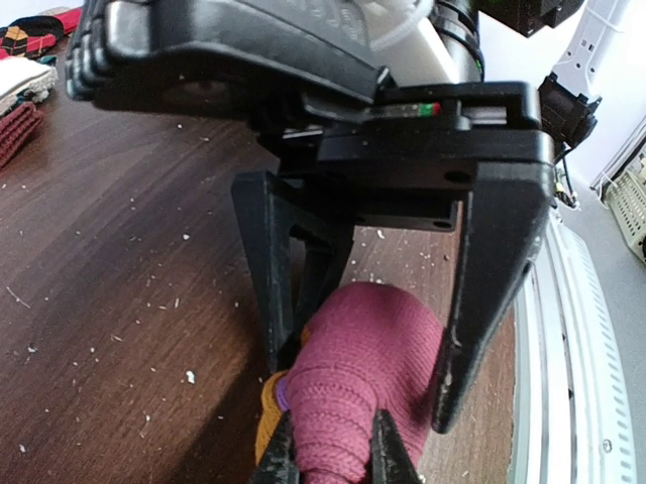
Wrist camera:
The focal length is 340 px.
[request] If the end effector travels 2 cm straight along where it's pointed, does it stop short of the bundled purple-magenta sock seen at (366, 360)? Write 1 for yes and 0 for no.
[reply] 0
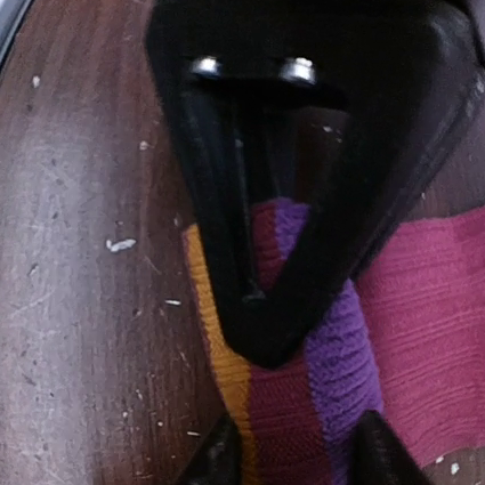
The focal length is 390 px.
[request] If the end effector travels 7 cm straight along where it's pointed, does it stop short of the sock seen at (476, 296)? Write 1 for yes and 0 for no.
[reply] 0
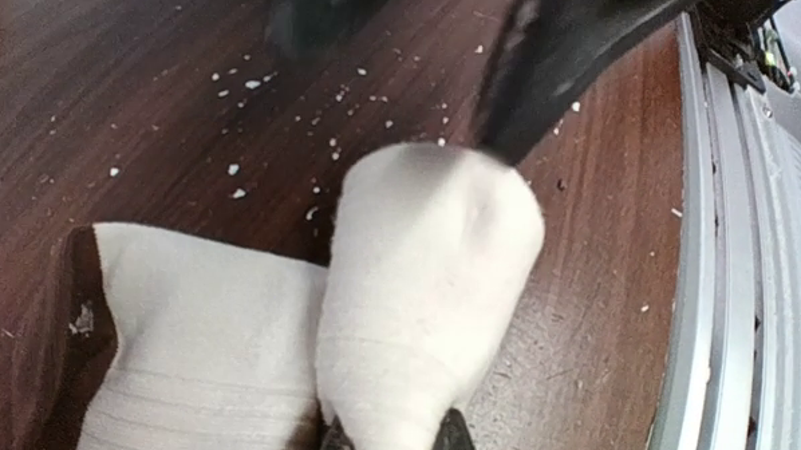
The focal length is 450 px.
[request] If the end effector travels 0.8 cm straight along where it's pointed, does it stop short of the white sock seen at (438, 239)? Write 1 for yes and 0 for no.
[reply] 1
